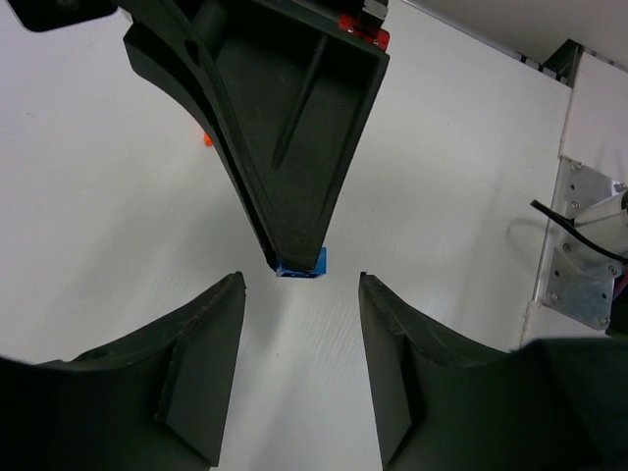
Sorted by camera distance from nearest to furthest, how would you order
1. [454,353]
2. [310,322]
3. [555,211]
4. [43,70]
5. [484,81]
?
[454,353] → [310,322] → [43,70] → [555,211] → [484,81]

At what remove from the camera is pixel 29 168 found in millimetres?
361

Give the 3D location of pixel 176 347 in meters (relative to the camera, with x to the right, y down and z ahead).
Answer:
(-0.030, 0.023, 0.080)

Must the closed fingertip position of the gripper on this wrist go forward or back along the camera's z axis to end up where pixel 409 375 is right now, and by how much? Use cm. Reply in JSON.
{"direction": "back", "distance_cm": 7.5}

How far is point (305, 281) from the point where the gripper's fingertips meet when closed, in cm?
22.9

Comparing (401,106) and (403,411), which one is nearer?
(403,411)

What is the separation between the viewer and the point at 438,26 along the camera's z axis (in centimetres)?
52.7

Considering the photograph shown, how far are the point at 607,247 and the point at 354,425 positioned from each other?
32.4cm

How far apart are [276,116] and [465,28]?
0.53m

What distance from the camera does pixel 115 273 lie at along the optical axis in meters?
0.35

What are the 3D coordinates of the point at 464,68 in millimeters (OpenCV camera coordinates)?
(196, -224, 511)

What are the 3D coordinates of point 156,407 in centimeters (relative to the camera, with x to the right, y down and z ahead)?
(-2.9, 3.1, 6.9)

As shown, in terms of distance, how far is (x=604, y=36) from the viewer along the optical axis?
0.54 m

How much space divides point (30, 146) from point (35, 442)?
0.42 metres

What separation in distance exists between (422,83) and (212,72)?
42.1 centimetres

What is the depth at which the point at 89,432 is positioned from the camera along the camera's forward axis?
55mm

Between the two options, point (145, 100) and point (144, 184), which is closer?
point (144, 184)

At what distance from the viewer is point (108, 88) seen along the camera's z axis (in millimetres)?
403

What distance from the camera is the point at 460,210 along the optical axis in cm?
43.7

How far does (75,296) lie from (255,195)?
0.943 feet

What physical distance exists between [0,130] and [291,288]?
0.32 metres

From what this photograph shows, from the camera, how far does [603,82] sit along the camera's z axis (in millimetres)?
548

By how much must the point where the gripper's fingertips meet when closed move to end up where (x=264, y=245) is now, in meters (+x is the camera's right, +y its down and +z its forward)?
(-0.013, -0.015, -0.005)

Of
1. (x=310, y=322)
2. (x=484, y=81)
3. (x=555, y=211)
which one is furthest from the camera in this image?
(x=484, y=81)

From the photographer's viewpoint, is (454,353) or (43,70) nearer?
(454,353)

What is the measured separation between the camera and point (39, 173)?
0.36 m

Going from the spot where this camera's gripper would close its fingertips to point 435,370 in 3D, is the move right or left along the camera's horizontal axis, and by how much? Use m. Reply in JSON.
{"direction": "right", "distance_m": 0.025}
